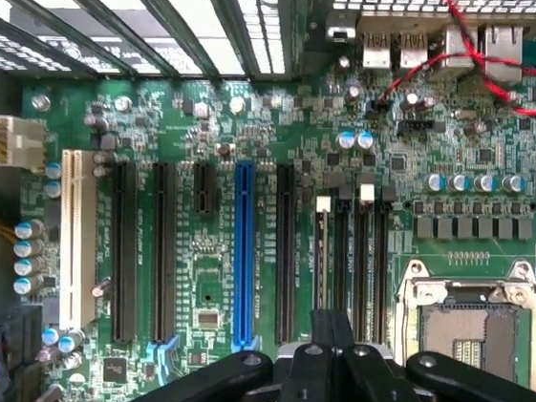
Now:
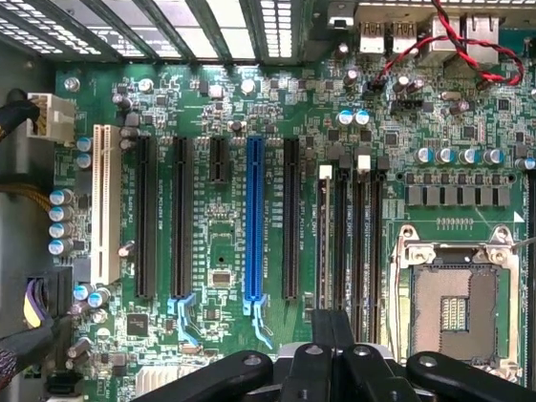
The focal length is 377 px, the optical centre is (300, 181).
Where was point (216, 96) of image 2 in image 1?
[201, 116]
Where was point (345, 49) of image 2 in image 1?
[346, 63]
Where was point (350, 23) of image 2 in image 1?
[351, 35]
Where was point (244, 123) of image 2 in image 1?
[232, 146]
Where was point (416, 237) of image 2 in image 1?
[425, 273]
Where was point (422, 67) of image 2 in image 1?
[433, 82]
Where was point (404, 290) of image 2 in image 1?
[412, 333]
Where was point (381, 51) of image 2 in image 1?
[387, 64]
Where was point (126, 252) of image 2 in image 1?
[101, 292]
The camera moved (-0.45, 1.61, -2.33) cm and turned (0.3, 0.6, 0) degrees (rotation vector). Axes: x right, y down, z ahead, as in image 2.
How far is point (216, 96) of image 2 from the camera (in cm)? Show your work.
Same point in image 1: (201, 116)
Lens distortion: small
Without the rotation = (201, 116) rotated by (-0.3, -0.6, 0) degrees = (197, 118)
Shift in y = 118 - 96 = 22 px
Pixels from centre = 118 - 181 = -63 px
Depth = (focal length · move down - pixels from centre · move ahead) / shift = (377 · 1.61 - (-63) · (-2.33)) / 22 = (606.97 - 146.79) / 22 = 460.18 / 22 = 20.9 cm
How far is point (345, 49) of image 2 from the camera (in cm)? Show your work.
Same point in image 1: (346, 63)
Lens distortion: small
Without the rotation = (346, 63) rotated by (-0.3, -0.6, 0) degrees = (342, 65)
Shift in y = 65 - 49 = 16 px
Pixels from centre = 65 - 181 = -116 px
Depth = (focal length · move down - pixels from centre · move ahead) / shift = (377 · 1.61 - (-116) · (-2.33)) / 16 = (606.97 - 270.28) / 16 = 336.69 / 16 = 21.0 cm
